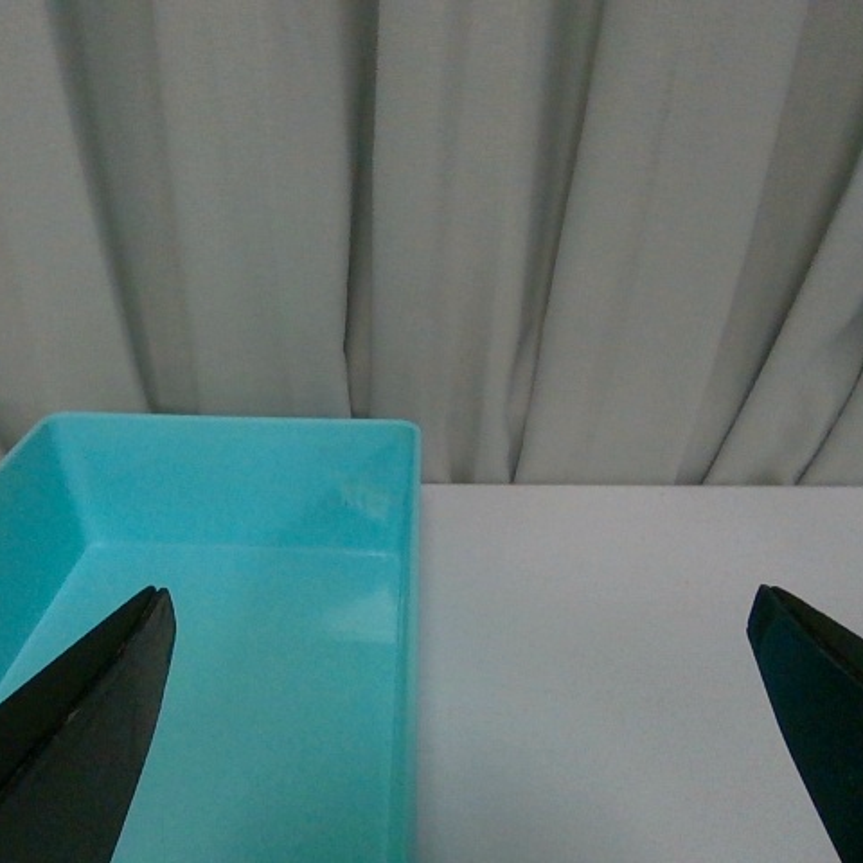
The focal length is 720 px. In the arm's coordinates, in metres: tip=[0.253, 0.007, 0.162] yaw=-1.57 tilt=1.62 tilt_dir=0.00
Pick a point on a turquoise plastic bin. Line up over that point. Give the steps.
Turquoise plastic bin: pixel (263, 684)
Spot straight below the gripper: below the image
Gap right in the image ~ -0.071 m
Gap up in the image ~ 0.214 m
Image right, in the arm's axes = (cos(yaw), sin(yaw)) = (cos(-1.57), sin(-1.57)) = (0.001, -1.000)
Image up, in the arm's axes = (-sin(yaw), cos(yaw)) = (1.000, 0.001)
Move = gap right * image right + gap up * image up = -0.071 * (0.001, -1.000) + 0.214 * (1.000, 0.001) = (0.214, 0.071) m
Goal = tip + move = (0.253, 0.007) + (0.214, 0.071) = (0.467, 0.078) m
Length of the move = sqrt(0.214**2 + 0.071**2) = 0.225 m
Lined up already (within 0.02 m)? 0.225 >= 0.02, so no
